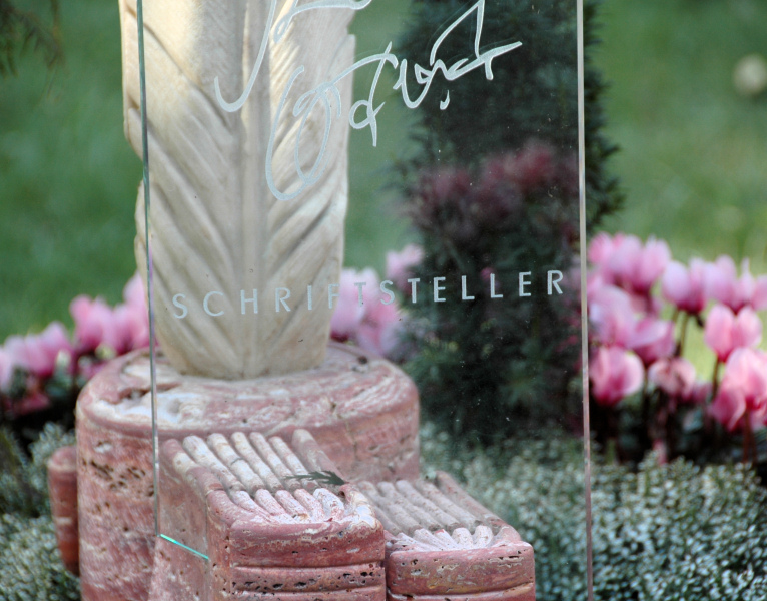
Quick one: depth of the pink petal @ <614, 375>, in m? Number only.
1.29
